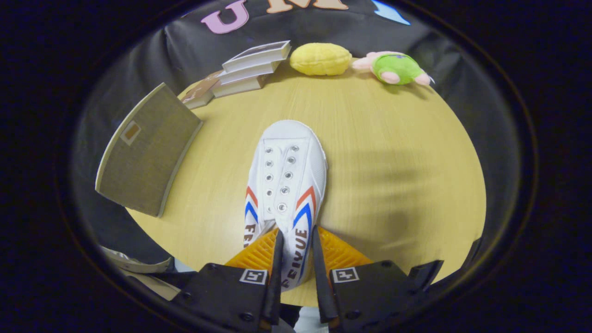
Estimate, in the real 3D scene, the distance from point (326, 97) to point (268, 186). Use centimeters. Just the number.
25.1
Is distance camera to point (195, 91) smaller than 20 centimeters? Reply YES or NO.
NO
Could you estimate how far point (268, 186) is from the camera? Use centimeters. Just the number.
16.1
